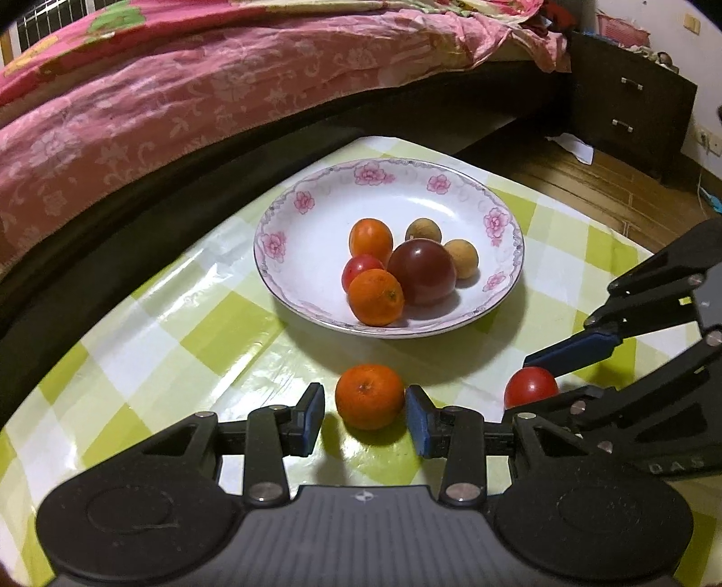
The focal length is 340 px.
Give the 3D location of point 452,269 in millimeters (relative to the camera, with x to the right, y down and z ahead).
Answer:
(53, -25, 191)

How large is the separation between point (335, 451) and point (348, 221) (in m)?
0.177

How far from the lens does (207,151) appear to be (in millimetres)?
246

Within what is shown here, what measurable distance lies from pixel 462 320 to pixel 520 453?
0.094 m

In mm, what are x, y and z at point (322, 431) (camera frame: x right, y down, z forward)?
(-21, 63, 169)

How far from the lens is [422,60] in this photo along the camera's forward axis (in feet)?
1.211

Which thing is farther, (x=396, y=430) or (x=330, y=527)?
(x=396, y=430)

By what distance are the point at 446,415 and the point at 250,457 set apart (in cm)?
6.7

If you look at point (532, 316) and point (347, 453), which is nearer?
point (347, 453)

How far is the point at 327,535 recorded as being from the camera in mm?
46

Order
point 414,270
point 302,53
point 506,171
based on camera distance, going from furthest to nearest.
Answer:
point 506,171, point 302,53, point 414,270

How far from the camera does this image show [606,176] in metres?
0.883

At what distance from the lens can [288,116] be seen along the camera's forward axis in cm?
28.8

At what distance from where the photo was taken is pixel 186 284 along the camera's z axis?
231 mm

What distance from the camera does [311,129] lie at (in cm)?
30.4

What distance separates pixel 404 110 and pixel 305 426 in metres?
0.428

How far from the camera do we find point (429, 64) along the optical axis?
383 millimetres

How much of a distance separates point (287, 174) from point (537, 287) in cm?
25.2

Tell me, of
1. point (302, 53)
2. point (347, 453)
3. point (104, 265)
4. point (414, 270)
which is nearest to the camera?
point (347, 453)

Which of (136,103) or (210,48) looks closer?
(136,103)

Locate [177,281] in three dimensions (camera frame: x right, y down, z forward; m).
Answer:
(-0.143, -0.024, 0.231)

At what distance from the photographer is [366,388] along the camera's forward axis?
0.152 meters

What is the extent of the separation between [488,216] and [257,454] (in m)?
0.229
